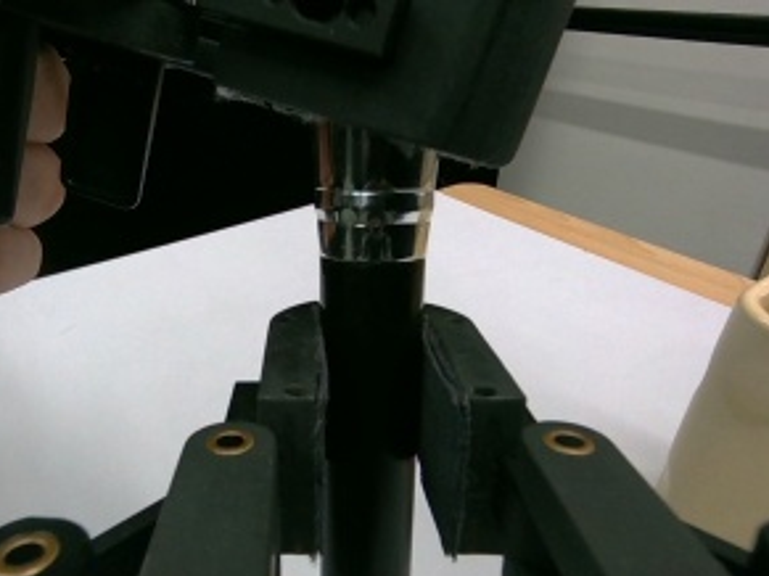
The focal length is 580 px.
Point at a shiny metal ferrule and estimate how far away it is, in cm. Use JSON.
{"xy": [376, 188], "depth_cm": 7.4}
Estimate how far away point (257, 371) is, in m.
0.316
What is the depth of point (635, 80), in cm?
132.4
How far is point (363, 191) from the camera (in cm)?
7.4
